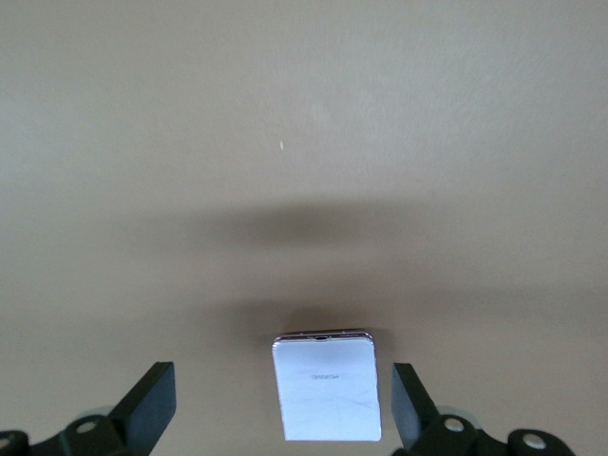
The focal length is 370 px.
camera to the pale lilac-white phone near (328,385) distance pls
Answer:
Approximately 27.0 centimetres
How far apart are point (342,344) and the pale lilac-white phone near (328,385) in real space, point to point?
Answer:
Approximately 3.5 centimetres
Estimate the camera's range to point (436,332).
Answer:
Approximately 27.2 centimetres
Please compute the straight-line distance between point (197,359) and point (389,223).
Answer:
Approximately 18.7 centimetres
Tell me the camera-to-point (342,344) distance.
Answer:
Approximately 26.2 centimetres
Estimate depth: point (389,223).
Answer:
Approximately 26.0 centimetres
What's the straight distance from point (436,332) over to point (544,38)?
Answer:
Approximately 20.7 centimetres
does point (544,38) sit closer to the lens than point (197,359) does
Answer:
Yes
